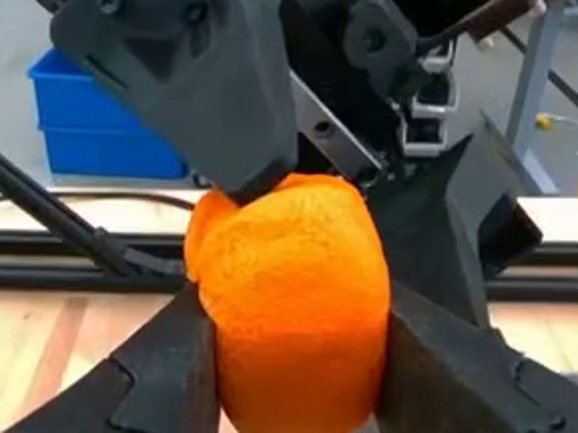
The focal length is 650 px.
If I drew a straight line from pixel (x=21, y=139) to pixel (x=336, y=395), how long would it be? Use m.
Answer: 2.71 metres
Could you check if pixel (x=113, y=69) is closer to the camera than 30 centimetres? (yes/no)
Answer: yes
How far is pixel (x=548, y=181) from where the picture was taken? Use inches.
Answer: 99 inches
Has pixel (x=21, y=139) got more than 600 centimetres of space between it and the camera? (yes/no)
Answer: no
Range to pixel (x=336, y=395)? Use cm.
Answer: 9 centimetres
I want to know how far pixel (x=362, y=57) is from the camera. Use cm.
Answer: 18 centimetres
